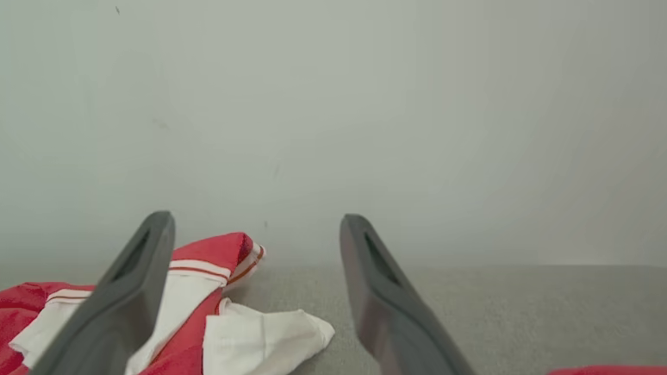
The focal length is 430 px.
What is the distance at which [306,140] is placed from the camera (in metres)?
0.529

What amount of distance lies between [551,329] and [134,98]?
0.498 m

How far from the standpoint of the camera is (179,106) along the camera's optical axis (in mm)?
518

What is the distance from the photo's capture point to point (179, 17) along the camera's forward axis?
18.26 inches

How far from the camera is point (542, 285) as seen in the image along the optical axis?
353 millimetres

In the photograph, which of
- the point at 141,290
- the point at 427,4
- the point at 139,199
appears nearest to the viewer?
the point at 141,290

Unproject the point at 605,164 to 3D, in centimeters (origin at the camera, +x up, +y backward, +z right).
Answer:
(2.7, -51.5, 29.5)

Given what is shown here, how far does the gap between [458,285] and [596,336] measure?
0.091 m

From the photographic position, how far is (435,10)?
0.444 metres

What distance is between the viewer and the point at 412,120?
506mm

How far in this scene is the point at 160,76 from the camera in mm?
499

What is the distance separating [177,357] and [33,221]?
1.823ft

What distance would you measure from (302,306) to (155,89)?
13.47 inches

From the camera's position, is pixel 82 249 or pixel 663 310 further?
pixel 82 249

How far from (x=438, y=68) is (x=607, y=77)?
6.42 inches

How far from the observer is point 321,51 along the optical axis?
0.472m

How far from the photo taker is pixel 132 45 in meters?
0.483

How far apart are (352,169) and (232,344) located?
1.106 feet

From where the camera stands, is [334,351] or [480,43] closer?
[334,351]

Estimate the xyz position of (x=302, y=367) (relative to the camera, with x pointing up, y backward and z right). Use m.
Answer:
(-0.119, -0.286, -0.022)

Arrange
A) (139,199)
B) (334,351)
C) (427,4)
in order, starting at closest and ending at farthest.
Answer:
(334,351) < (427,4) < (139,199)

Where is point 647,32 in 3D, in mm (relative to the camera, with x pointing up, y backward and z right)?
(149, -441, 297)

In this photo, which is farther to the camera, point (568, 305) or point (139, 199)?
point (139, 199)
